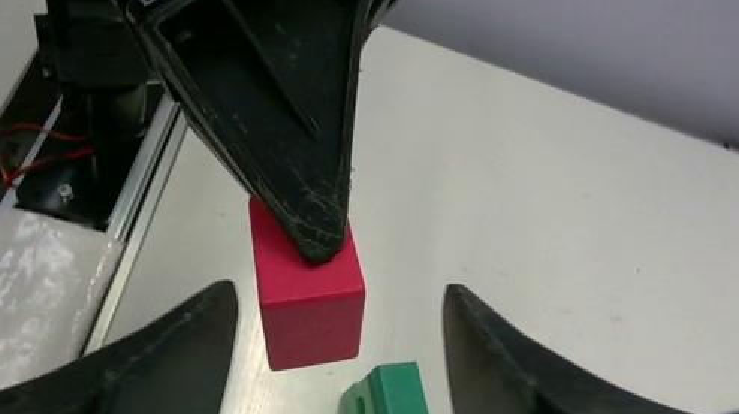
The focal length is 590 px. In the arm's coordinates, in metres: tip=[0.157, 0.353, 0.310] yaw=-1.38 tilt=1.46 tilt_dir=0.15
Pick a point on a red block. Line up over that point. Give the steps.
Red block: at (311, 304)
Where the gripper would land: (308, 338)
Gap right in the picture: about -0.002 m
Gap up in the picture: about 0.004 m
Picture right, in the arm's axes = (cos(yaw), sin(yaw)) = (cos(-1.38), sin(-1.38)) = (0.190, -0.982)
Picture up, in the arm's axes = (-sin(yaw), cos(yaw)) = (0.982, 0.190)
Move = gap right * picture right + gap up * picture up = -0.002 * (0.190, -0.982) + 0.004 * (0.982, 0.190) = (0.004, 0.003) m
New position = tip + move = (0.157, 0.353) + (0.004, 0.003) = (0.161, 0.356) m
Length of the move = sqrt(0.004^2 + 0.003^2) = 0.005 m
Lined up before moving (within 0.02 m)? 0.005 < 0.02, so yes
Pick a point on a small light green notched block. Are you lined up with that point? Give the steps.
Small light green notched block: at (385, 413)
Where the gripper would land: (308, 338)
Gap right in the picture: about 0.099 m
Gap up in the picture: about 0.036 m, after correcting for the viewing angle (in raw pixels, the point is below the landing spot)
Picture right, in the arm's axes = (cos(yaw), sin(yaw)) = (cos(-1.38), sin(-1.38)) = (0.190, -0.982)
Picture up, in the arm's axes = (-sin(yaw), cos(yaw)) = (0.982, 0.190)
Move = gap right * picture right + gap up * picture up = 0.099 * (0.190, -0.982) + 0.036 * (0.982, 0.190) = (0.054, -0.090) m
New position = tip + move = (0.157, 0.353) + (0.054, -0.090) = (0.211, 0.263) m
Length of the move = sqrt(0.054^2 + (-0.090)^2) = 0.105 m
Lined up (within 0.02 m)? 0.105 >= 0.02, so no
